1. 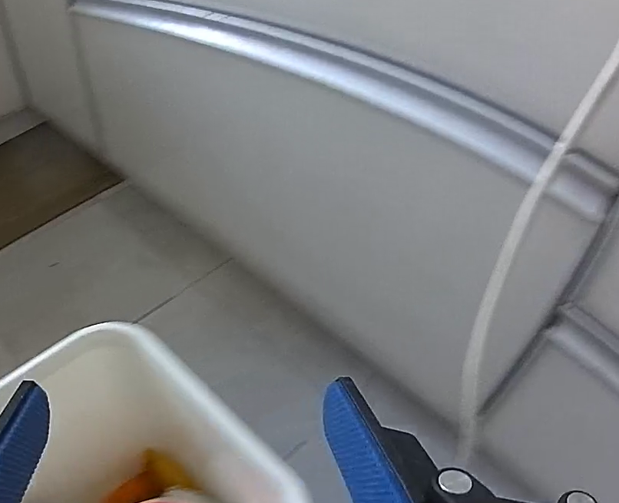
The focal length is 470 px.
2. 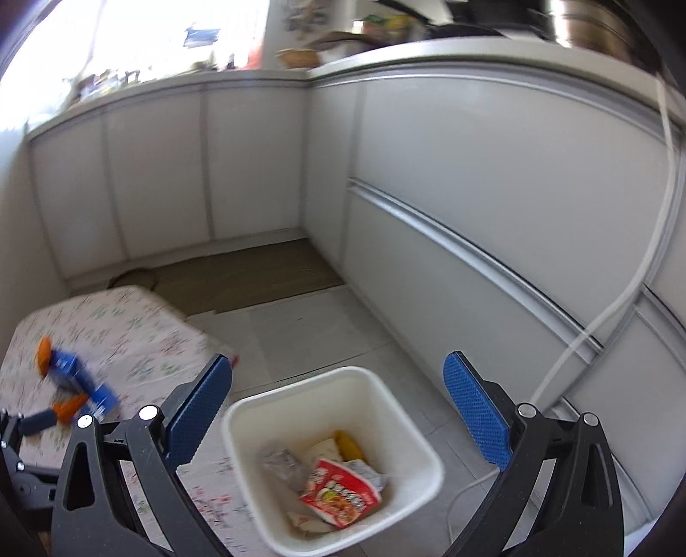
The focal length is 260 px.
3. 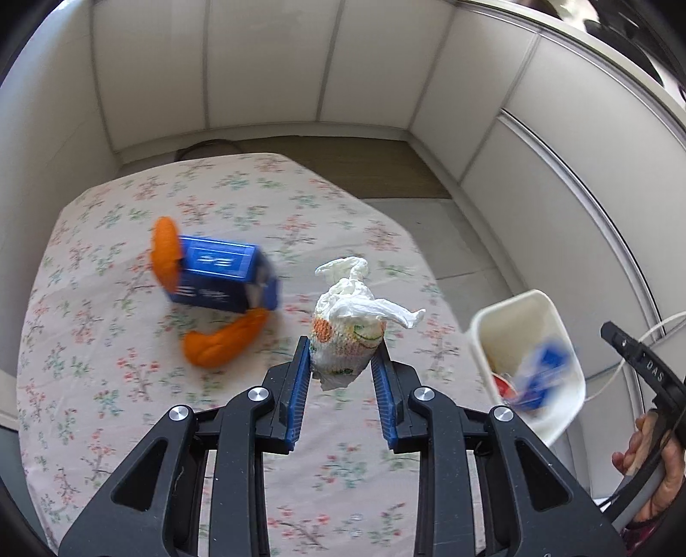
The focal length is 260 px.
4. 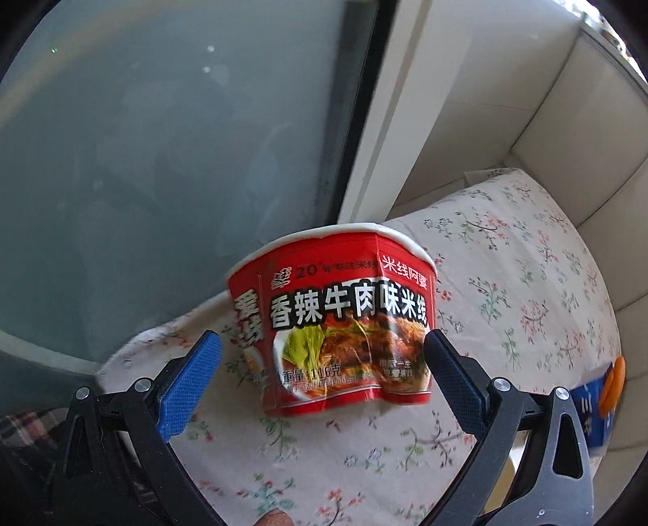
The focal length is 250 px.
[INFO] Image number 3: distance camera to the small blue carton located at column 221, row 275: 209 mm
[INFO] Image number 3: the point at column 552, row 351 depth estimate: 345 mm
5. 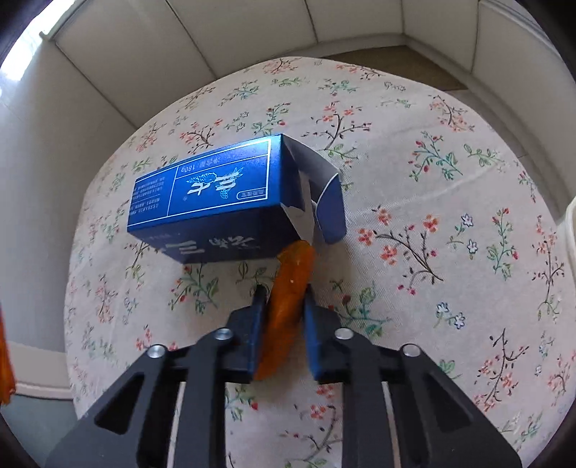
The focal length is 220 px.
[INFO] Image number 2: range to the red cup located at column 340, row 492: 308 mm
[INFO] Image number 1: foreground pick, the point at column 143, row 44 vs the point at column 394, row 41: The point at column 394, row 41
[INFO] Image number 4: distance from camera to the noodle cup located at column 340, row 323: 103 mm
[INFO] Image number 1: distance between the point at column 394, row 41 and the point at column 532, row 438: 370 mm
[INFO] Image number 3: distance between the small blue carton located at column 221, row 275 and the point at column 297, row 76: 805 mm
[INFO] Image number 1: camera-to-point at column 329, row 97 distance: 387 mm
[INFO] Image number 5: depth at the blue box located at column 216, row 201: 97 mm
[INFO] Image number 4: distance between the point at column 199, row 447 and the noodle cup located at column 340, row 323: 143 mm
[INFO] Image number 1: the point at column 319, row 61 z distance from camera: 374 mm
